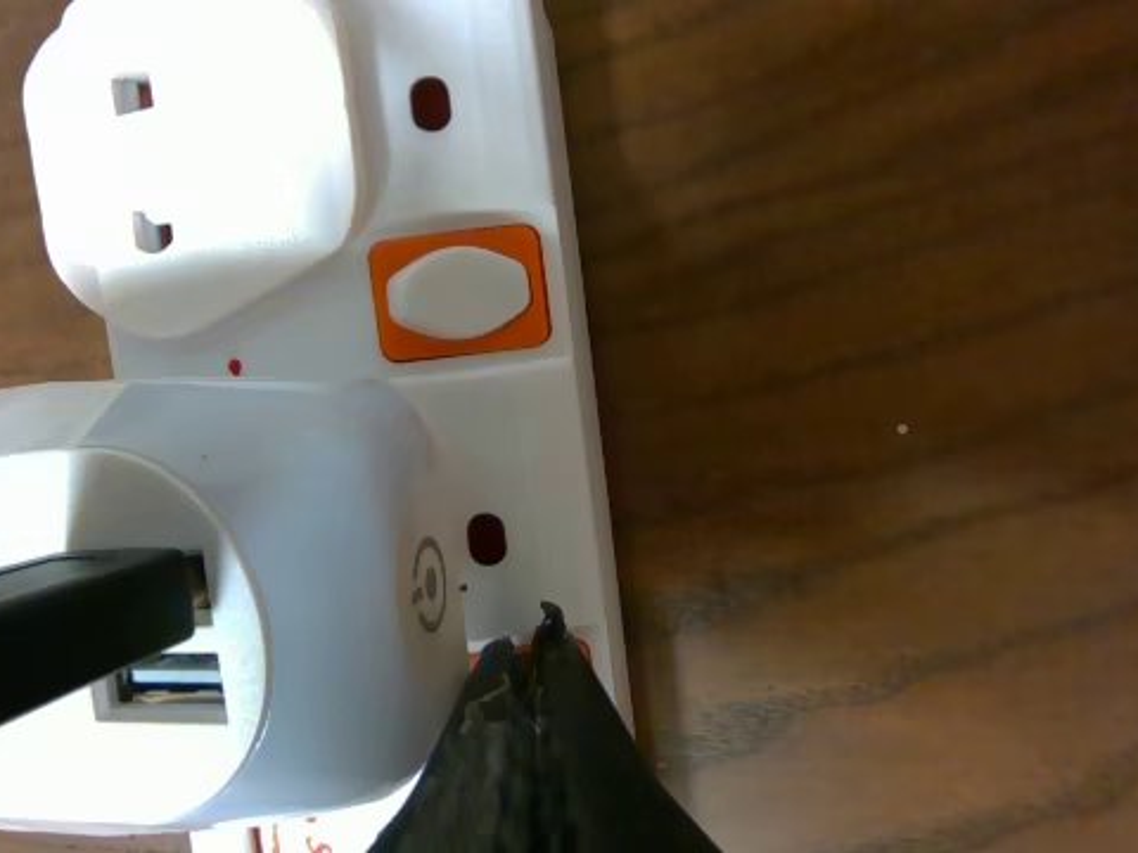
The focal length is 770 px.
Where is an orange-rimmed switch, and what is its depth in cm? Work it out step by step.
Position in the image: (458, 280)
Endpoints: (376, 302), (544, 284)
Span in the image = sqrt((544 - 376)^2 + (302 - 284)^2) = 169 px
Real span ≈ 2.1 cm
Distance = focal length * real span / span in the image = 770 * 2.1 / 169 = 9.6 cm
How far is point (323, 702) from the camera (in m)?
0.070
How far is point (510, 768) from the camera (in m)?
0.068
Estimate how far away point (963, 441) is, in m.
0.105
